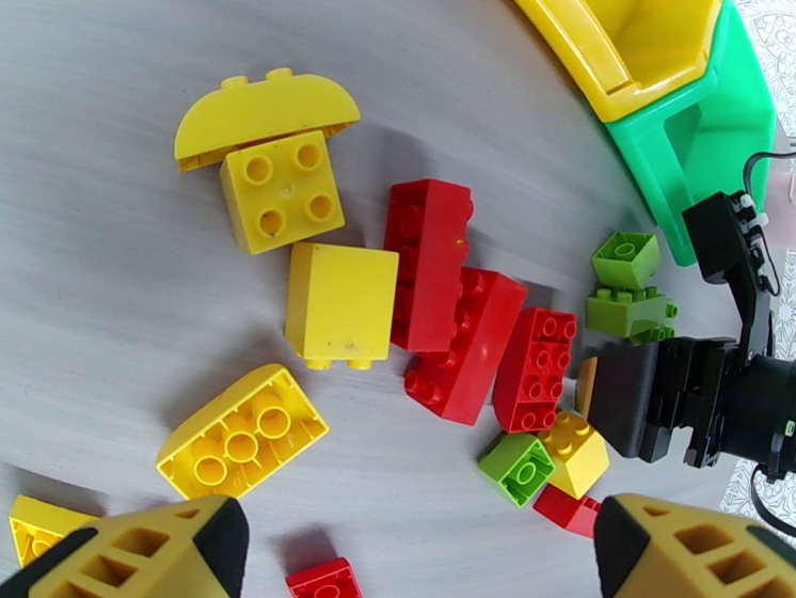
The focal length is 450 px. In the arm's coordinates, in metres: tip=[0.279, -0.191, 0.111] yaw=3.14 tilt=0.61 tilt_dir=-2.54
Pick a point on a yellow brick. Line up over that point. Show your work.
Yellow brick: at (574, 444)
Spot straight below the gripper: (298, 415)
Error right in the image ≈ 0.150 m
Error up in the image ≈ -0.046 m
Image right, in the arm's axes = (cos(yaw), sin(yaw)) = (cos(3.14), sin(3.14)) = (-1.000, 0.002)
Image up, in the arm's axes = (-sin(yaw), cos(yaw)) = (-0.002, -1.000)
Move = error right * image right + error up * image up = 0.150 * (-1.000, 0.002) + (-0.046) * (-0.002, -1.000) = (-0.150, 0.046) m
Goal = tip + move = (0.279, -0.191) + (-0.150, 0.046) = (0.129, -0.145) m
Length of the move = sqrt((-0.150)^2 + 0.046^2) = 0.157 m
Already lined up (within 0.02 m)? 0.157 >= 0.02, so no
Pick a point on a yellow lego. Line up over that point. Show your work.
Yellow lego: at (260, 422)
Spot straight below the gripper: (298, 415)
Error right in the image ≈ -0.015 m
Error up in the image ≈ -0.001 m
Image right, in the arm's axes = (cos(yaw), sin(yaw)) = (cos(3.14), sin(3.14)) = (-1.000, 0.002)
Image up, in the arm's axes = (-sin(yaw), cos(yaw)) = (-0.002, -1.000)
Move = error right * image right + error up * image up = -0.015 * (-1.000, 0.002) + (-0.001) * (-0.002, -1.000) = (0.015, 0.001) m
Goal = tip + move = (0.279, -0.191) + (0.015, 0.001) = (0.294, -0.190) m
Length of the move = sqrt(0.015^2 + 0.001^2) = 0.015 m
Already lined up (within 0.02 m)? 0.015 < 0.02, so yes
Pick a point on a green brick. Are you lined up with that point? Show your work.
Green brick: at (519, 465)
Spot straight below the gripper: (298, 415)
Error right in the image ≈ 0.116 m
Error up in the image ≈ -0.052 m
Image right, in the arm's axes = (cos(yaw), sin(yaw)) = (cos(3.14), sin(3.14)) = (-1.000, 0.002)
Image up, in the arm's axes = (-sin(yaw), cos(yaw)) = (-0.002, -1.000)
Move = error right * image right + error up * image up = 0.116 * (-1.000, 0.002) + (-0.052) * (-0.002, -1.000) = (-0.116, 0.052) m
Goal = tip + move = (0.279, -0.191) + (-0.116, 0.052) = (0.163, -0.139) m
Length of the move = sqrt((-0.116)^2 + 0.052^2) = 0.127 m
Lined up (within 0.02 m)? 0.127 >= 0.02, so no
